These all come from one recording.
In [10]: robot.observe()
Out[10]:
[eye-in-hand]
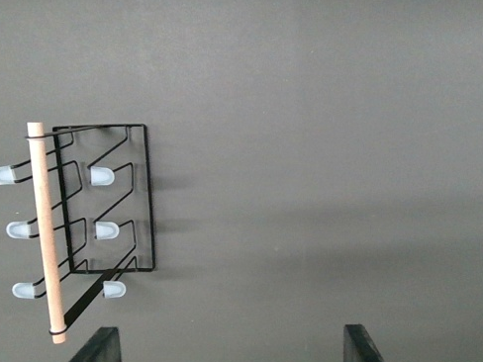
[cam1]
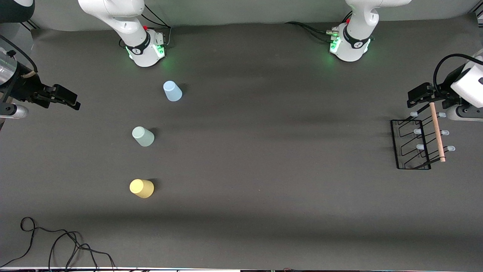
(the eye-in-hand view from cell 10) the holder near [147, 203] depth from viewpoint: 58.7 cm
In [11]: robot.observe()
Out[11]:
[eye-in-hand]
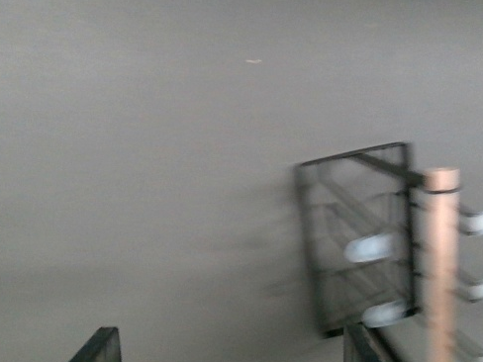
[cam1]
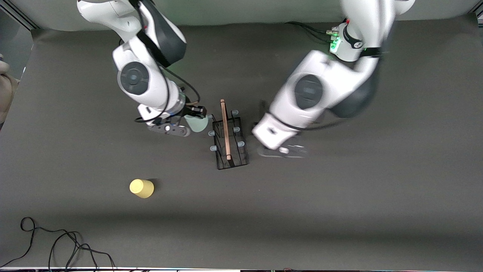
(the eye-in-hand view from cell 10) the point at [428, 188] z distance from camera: 56.7 cm
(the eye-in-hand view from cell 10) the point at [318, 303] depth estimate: 60.4 cm
